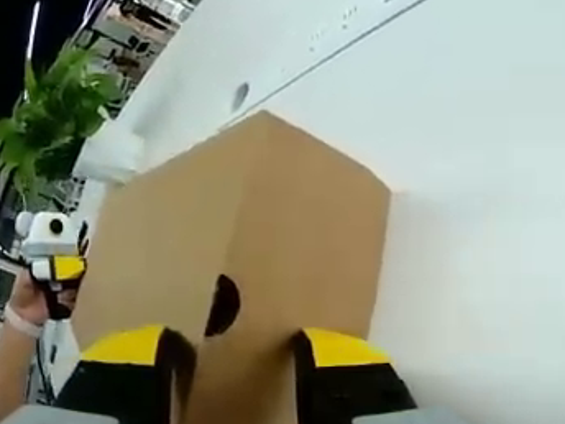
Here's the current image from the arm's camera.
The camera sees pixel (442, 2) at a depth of 18.9 cm.
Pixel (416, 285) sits 16.3 cm from the camera.
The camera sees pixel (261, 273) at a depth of 11.8 cm.
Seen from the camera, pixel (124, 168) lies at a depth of 68.4 cm.
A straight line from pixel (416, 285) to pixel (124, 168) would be 67.5 cm long.
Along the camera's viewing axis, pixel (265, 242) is 12.0 cm out.
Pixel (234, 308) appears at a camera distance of 11.1 cm.
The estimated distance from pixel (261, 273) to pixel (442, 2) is 21.6 cm.
